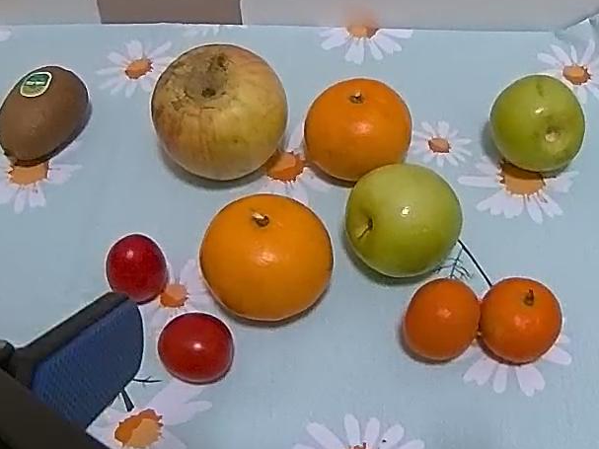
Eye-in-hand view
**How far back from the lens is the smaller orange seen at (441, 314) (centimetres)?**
That's 31.2cm.

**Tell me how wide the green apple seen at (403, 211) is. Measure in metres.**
0.055m, roughly.

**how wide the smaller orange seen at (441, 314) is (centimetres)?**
About 3.3cm.

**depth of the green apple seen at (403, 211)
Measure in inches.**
13.2in, roughly.

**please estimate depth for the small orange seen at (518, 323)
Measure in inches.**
Estimated at 12.3in.

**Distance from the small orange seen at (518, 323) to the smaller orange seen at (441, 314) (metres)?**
Approximately 0.035m.

